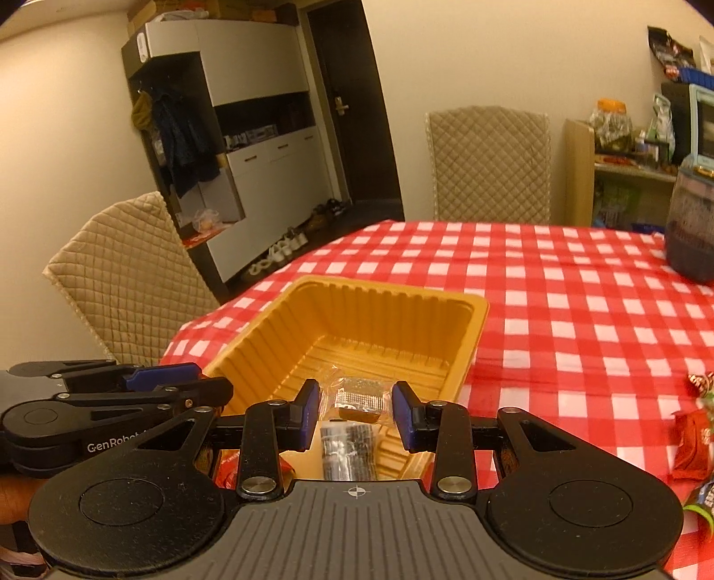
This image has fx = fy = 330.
- the spot at pixel (317, 221) depth: 2.8m
- the spot at pixel (365, 117) depth from viewpoint: 2.7m
- the spot at pixel (407, 421) depth (from camera): 0.1m
- measured distance the spot at pixel (317, 221) to the spot at pixel (464, 277): 2.6m
- nearest pick (the spot at pixel (535, 212), the spot at pixel (112, 85)): The spot at pixel (535, 212)
- camera-to-spot at pixel (464, 277) distance: 0.4m
- distance camera to the spot at pixel (99, 122): 1.3m
- the spot at pixel (407, 421) / the spot at pixel (112, 85) distance: 2.5m
